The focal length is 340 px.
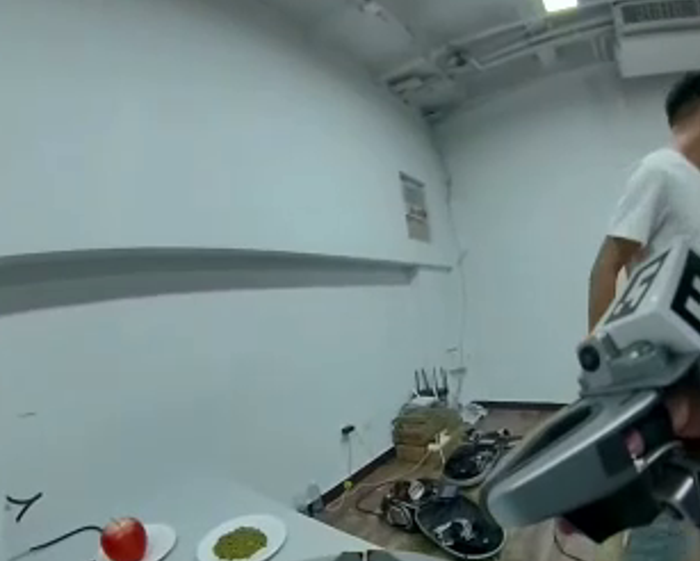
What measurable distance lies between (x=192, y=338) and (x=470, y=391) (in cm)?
274.8

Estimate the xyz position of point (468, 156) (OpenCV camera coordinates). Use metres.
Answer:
(1.124, -1.252, 3.338)

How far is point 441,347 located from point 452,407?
631 millimetres

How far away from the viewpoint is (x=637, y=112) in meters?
2.399

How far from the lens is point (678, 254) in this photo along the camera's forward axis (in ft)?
0.487

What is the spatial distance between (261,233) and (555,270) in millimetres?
2478

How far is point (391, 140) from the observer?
2.816 meters

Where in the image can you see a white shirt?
(660, 226)

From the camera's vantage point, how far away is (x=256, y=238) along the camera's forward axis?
5.424 ft

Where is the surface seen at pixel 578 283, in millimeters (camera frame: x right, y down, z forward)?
(1949, -62, 2676)

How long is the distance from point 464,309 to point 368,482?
6.487 ft

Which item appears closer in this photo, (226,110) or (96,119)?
(96,119)

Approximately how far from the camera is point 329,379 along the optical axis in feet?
6.564

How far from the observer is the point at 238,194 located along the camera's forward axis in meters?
1.618

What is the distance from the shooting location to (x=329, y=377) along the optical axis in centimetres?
200.5

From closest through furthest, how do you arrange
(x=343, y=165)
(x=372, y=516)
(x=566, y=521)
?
(x=566, y=521) < (x=372, y=516) < (x=343, y=165)

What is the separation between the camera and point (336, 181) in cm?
219.5

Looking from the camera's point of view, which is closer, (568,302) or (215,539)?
(215,539)
